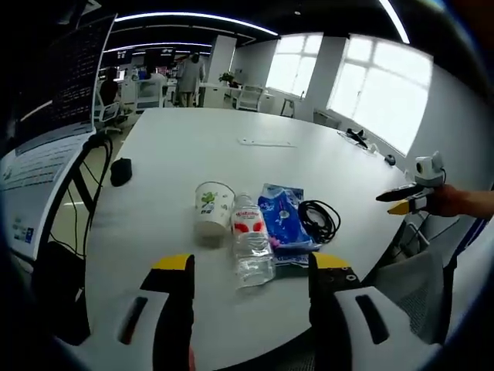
[request] Does the flat strip miss out on being the less distant of it and the cup from the lens?
[reply] yes
[request] If a scanner read this picture from top to bottom, which of the flat strip or the cup would get scanned last?
[reply] the cup
[request] If the rule is 'grab the flat strip unless it is farther from the camera than the cup', should the flat strip be grabbed?
[reply] no
[request] If fog creeps into the image from the bottom edge, which of the cup or the flat strip is swallowed first?
[reply] the cup
